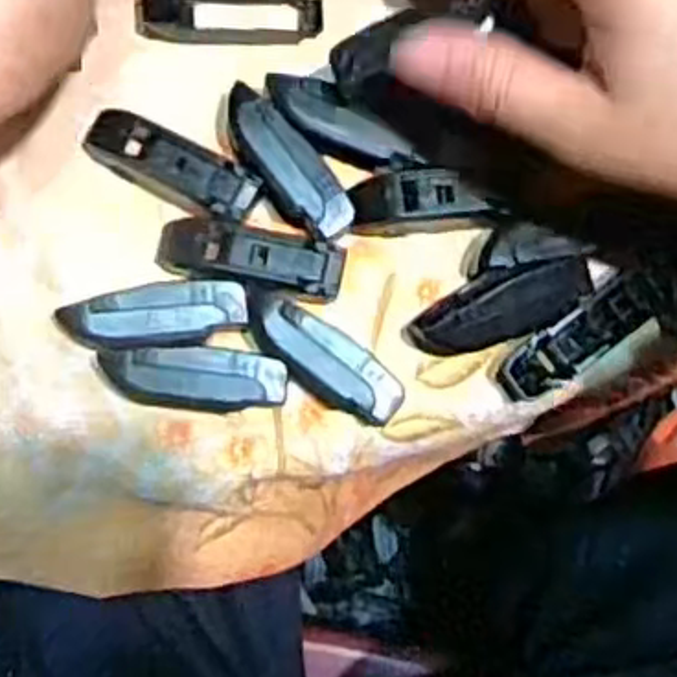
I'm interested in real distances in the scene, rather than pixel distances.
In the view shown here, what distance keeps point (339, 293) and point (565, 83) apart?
0.096 meters

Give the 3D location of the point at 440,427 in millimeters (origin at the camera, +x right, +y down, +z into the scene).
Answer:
(32, 28, 343)

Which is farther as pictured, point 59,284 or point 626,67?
point 59,284

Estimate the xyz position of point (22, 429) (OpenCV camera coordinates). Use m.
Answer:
(-0.093, 0.027, 0.321)

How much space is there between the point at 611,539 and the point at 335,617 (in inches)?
24.38

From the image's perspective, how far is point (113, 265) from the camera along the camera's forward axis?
1.102ft

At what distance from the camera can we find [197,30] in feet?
1.148

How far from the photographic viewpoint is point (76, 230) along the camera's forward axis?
33.6cm

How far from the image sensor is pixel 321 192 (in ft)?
1.085

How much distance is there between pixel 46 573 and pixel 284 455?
3.30 inches

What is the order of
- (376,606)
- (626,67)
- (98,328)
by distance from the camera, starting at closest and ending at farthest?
(626,67)
(98,328)
(376,606)

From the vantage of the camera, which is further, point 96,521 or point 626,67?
point 96,521

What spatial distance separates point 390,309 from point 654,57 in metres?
0.113

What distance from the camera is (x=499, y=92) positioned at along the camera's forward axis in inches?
11.34

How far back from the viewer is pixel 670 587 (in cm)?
45.4

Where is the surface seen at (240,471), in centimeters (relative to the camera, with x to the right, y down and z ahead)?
(-3.0, 4.1, 33.0)

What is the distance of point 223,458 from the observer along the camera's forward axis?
328 mm

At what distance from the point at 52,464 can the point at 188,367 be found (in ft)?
0.163

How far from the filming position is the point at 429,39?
0.959 ft

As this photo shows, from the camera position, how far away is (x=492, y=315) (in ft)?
1.076

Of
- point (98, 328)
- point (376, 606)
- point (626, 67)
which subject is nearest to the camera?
point (626, 67)

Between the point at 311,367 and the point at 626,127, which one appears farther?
the point at 311,367

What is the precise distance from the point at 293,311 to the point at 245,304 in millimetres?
15
